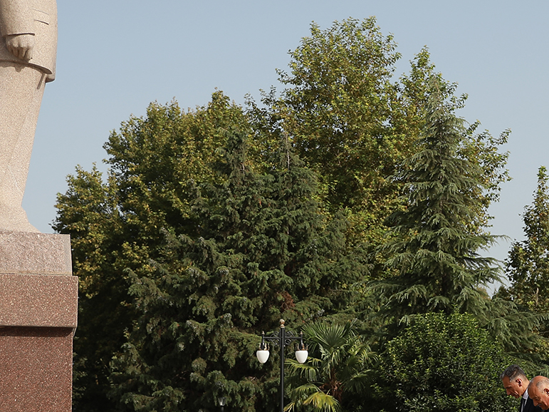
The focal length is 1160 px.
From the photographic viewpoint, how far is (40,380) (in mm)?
7979

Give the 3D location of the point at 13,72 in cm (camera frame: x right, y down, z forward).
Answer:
(-187, -95, 879)

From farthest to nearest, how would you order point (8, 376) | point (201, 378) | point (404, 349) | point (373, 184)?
point (373, 184), point (201, 378), point (404, 349), point (8, 376)

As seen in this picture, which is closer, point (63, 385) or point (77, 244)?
point (63, 385)

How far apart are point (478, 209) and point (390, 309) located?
4364mm

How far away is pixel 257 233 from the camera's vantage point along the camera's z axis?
40812 millimetres

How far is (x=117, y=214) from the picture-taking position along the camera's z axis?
172 ft

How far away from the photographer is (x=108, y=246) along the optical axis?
5067 centimetres

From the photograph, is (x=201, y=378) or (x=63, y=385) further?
(x=201, y=378)

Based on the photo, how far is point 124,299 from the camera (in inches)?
1984

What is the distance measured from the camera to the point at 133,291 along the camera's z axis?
135 feet

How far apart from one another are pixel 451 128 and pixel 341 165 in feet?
49.8

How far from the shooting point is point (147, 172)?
2034 inches

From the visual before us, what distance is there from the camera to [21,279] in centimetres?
808

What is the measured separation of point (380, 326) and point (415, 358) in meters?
3.65

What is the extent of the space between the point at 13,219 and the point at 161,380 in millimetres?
33447

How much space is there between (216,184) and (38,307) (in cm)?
3465

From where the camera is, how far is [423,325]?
28.6 meters

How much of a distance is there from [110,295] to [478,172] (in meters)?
22.9

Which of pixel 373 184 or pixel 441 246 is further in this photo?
pixel 373 184

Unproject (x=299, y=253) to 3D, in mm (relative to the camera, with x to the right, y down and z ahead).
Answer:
(889, 1676, 41023)

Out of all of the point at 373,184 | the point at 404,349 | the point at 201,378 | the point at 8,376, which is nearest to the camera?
the point at 8,376

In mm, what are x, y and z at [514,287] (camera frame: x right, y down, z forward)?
(9462, 3188, 44991)
